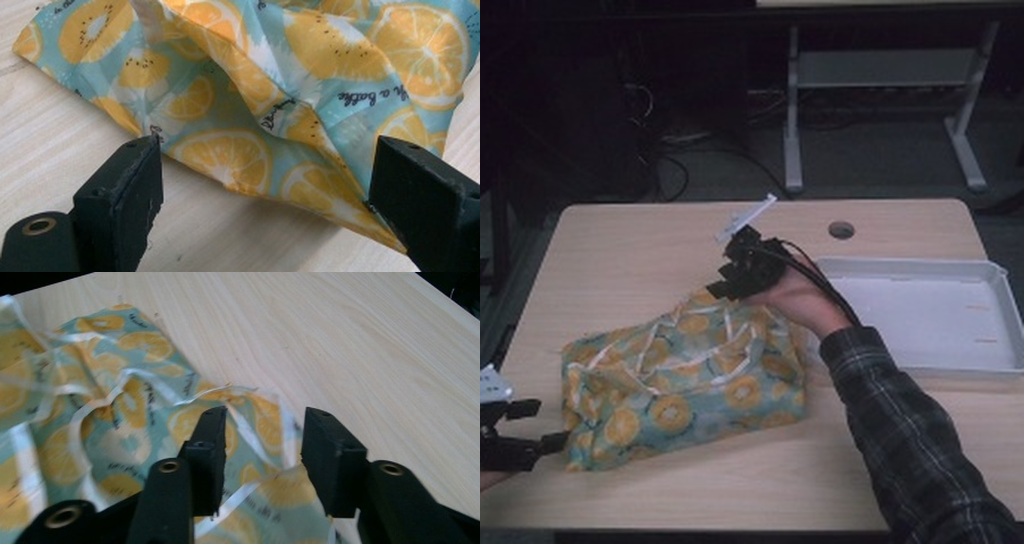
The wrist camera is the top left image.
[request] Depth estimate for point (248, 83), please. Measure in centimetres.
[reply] Approximately 12.1 centimetres.
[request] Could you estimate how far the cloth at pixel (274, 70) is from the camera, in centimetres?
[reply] Approximately 12.1 centimetres.
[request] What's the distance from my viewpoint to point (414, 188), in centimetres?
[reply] Approximately 8.0 centimetres.
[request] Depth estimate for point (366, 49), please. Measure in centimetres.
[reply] Approximately 10.1 centimetres.
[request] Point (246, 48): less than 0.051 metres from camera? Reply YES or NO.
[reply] NO.
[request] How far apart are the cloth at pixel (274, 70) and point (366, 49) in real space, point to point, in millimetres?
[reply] Approximately 33 millimetres.
